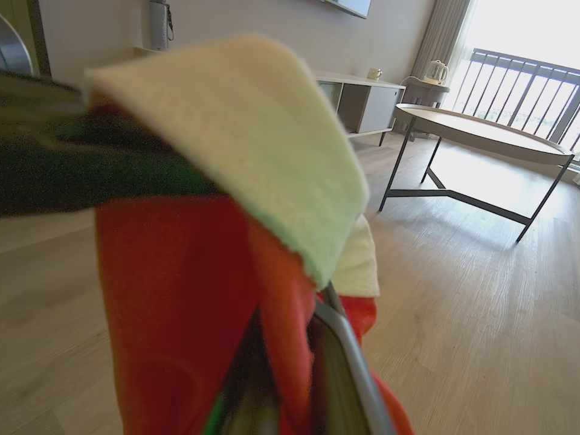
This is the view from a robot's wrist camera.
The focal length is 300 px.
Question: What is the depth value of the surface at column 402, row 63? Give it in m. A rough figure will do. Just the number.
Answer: 2.84

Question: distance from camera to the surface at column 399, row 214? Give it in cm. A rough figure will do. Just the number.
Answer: 146

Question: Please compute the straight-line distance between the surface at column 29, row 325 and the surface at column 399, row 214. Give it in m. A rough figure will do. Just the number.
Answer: 1.40

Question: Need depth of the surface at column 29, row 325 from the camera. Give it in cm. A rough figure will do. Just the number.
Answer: 67

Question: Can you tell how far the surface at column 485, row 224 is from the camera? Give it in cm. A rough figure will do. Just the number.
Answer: 153

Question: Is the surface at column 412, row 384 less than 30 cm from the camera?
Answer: No

